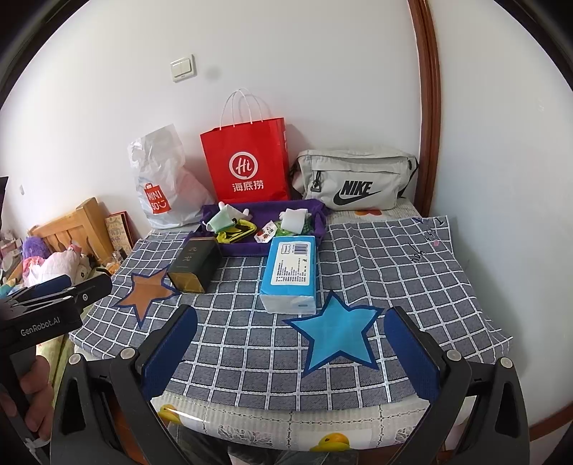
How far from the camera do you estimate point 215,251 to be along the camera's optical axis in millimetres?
472

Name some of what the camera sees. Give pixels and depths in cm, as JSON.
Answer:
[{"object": "blue tissue pack", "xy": [291, 274], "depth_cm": 37.2}, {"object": "dark tin", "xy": [195, 265], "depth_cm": 40.7}, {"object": "purple tray", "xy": [229, 249], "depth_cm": 49.9}]

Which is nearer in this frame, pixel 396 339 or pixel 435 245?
pixel 396 339

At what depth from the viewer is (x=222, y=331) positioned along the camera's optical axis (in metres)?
0.350

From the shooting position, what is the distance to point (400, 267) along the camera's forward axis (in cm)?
41.8

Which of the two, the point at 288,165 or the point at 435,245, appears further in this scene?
the point at 288,165

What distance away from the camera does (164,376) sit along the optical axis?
0.221 ft

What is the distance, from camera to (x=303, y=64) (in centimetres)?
50.6

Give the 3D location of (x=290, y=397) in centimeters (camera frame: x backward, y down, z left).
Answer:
(-24.9, 21.1, 0.1)

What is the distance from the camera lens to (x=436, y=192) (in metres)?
0.643

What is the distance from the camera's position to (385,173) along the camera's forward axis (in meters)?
0.573

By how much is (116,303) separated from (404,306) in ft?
2.081

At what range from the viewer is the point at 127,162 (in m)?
0.683

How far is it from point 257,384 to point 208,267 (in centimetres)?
26.3

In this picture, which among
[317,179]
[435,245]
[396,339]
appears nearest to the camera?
[396,339]

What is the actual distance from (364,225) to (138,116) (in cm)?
88.2

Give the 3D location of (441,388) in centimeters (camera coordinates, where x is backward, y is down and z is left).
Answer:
(-5.0, 5.0, -5.1)

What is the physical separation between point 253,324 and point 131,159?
59.1 cm
